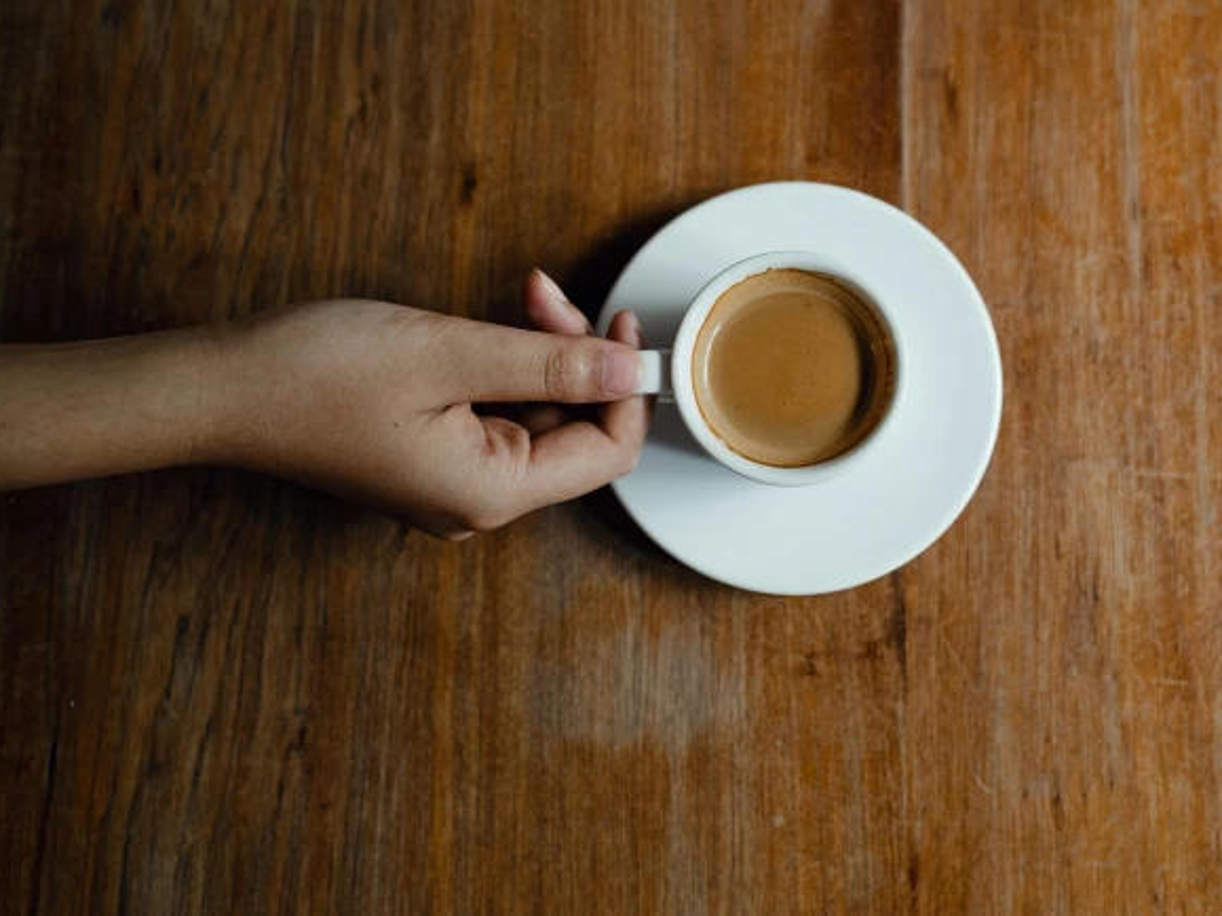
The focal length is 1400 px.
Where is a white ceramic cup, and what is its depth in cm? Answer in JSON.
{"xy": [684, 342], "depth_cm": 45.9}
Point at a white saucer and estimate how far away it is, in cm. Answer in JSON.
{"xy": [904, 456], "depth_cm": 48.7}
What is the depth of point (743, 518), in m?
0.488
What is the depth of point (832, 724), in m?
0.518
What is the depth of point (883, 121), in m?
0.534
